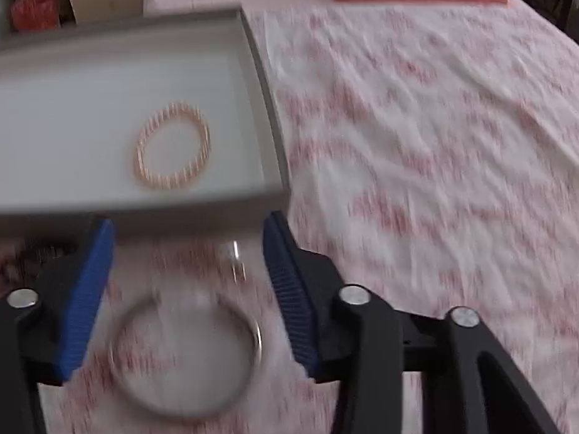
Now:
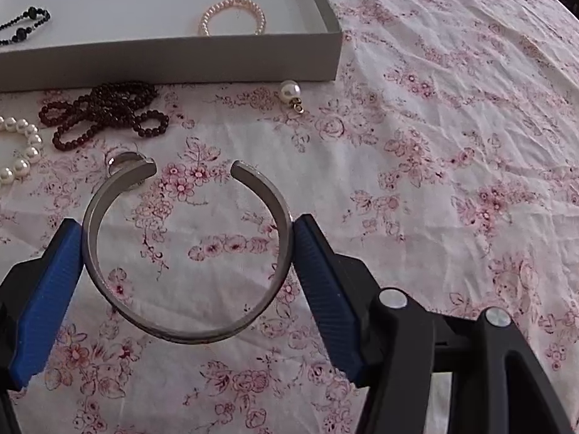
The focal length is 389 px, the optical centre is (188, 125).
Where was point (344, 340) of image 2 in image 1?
on the gripper
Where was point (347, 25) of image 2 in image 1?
[309, 131]
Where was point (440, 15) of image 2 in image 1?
[422, 93]
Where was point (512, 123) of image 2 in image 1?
[501, 245]
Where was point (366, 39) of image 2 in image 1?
[330, 151]
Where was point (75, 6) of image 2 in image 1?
[10, 117]
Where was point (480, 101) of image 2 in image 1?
[465, 221]
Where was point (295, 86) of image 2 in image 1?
[234, 250]
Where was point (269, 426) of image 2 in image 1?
out of view
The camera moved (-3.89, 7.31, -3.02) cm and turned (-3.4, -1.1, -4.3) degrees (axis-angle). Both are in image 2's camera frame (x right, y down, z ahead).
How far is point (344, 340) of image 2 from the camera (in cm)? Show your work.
Same point in image 1: it moves with the camera, so can't triangulate
Depth ≈ 6.9 cm
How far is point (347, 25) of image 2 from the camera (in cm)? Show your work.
Same point in image 1: (309, 131)
Lens distortion: too large to triangulate
Depth ≈ 27.8 cm
